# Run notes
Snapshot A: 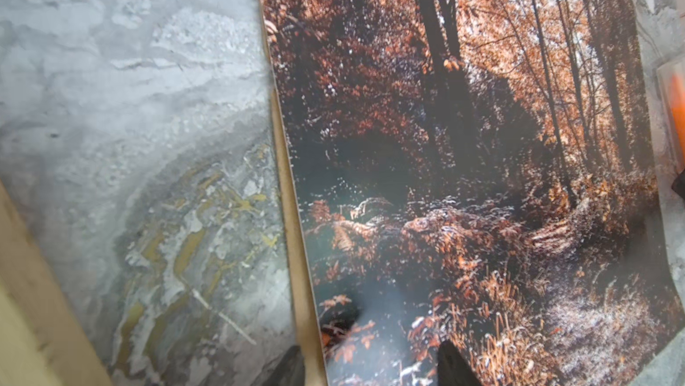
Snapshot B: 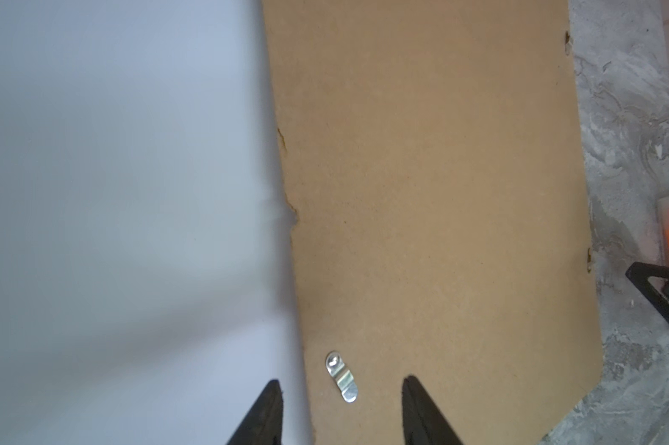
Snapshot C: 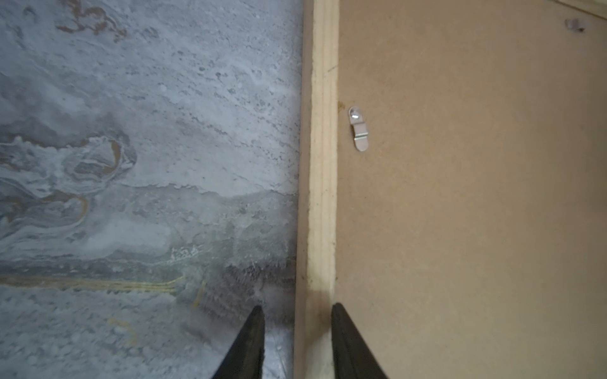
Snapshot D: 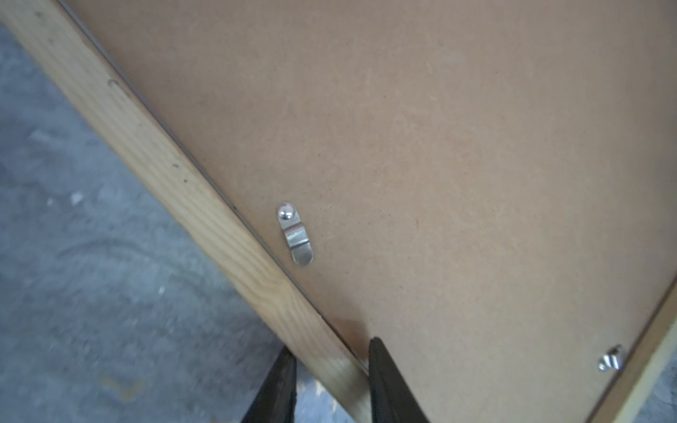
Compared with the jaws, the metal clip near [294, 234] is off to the left.
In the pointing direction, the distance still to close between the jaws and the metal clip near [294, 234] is 2 cm.
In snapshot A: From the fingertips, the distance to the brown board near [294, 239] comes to 5 cm.
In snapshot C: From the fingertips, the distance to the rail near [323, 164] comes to 7 cm.
